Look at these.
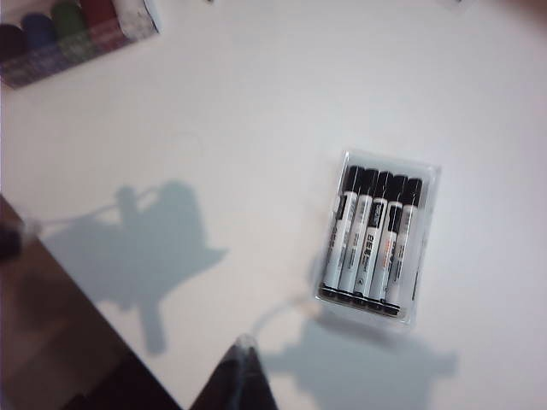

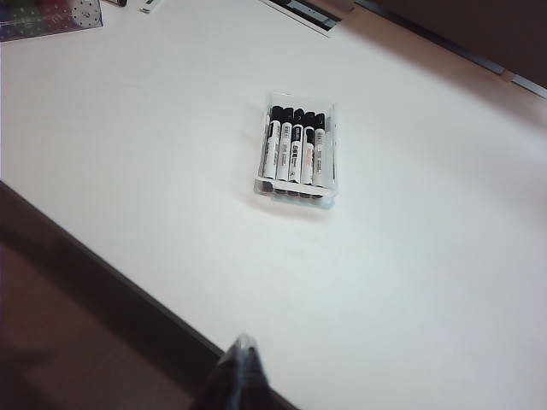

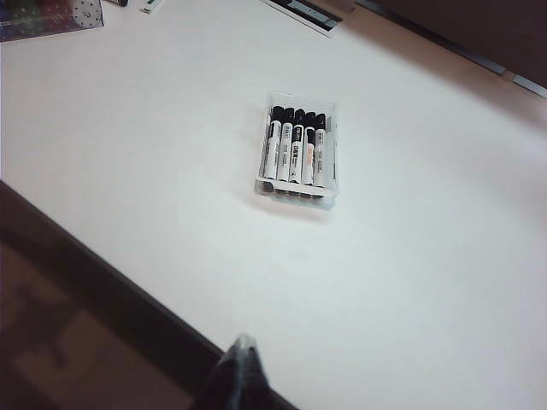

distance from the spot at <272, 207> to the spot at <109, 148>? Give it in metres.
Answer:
Around 0.210 m.
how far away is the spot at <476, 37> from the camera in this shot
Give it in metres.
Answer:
Depth: 0.693 m.
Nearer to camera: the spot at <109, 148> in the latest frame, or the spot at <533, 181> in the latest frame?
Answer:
The spot at <109, 148> in the latest frame is closer to the camera.
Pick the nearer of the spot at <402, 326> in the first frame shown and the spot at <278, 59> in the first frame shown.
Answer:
The nearer one is the spot at <402, 326> in the first frame shown.
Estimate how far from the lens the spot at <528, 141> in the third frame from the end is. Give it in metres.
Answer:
The camera is 0.423 m from the spot at <528, 141> in the third frame from the end.
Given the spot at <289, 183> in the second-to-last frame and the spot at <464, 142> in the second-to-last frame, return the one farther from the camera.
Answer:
It would be the spot at <464, 142> in the second-to-last frame.
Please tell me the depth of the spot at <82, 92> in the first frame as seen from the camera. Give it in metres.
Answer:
The camera is 0.498 m from the spot at <82, 92> in the first frame.
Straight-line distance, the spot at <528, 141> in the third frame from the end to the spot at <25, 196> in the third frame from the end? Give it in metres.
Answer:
My estimate is 0.579 m.
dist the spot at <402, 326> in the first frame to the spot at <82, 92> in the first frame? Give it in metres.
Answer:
The distance is about 0.470 m.
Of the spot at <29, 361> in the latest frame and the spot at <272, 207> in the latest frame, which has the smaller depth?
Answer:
The spot at <272, 207> in the latest frame.
